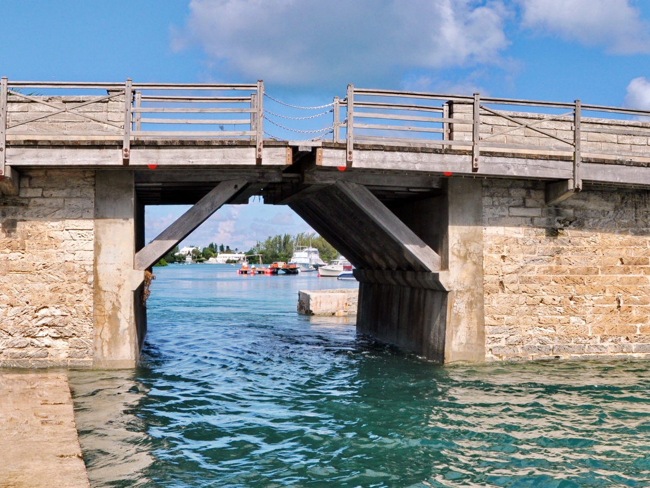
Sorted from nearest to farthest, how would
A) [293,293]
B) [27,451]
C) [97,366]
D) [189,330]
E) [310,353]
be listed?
[27,451], [97,366], [310,353], [189,330], [293,293]

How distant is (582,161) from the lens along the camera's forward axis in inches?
611

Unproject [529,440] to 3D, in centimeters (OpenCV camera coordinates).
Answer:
(265, 254, 997)

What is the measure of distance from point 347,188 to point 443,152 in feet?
6.61

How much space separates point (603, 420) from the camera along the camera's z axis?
1109 centimetres

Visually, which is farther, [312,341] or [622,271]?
[312,341]

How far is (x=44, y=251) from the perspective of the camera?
15.0m

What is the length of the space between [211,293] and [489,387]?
42.2 metres

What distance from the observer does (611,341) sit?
54.0 feet

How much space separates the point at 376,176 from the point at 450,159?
60.7 inches

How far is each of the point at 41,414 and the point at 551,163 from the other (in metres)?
10.4

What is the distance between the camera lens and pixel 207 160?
1453 centimetres

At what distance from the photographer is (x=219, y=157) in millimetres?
14542

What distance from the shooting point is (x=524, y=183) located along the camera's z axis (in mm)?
15985

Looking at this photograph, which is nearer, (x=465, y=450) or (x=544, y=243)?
(x=465, y=450)

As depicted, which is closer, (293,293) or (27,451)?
(27,451)

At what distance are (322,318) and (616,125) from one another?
1550 centimetres

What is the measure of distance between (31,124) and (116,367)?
4.97 metres

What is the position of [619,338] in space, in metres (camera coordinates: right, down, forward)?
(6.41, 2.05, 16.50)

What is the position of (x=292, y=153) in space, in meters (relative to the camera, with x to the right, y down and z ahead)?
(-0.63, -1.74, 14.72)

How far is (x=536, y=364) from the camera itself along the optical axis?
15.6 metres

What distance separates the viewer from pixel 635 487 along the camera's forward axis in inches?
319

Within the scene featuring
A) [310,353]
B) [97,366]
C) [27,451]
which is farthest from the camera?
[310,353]
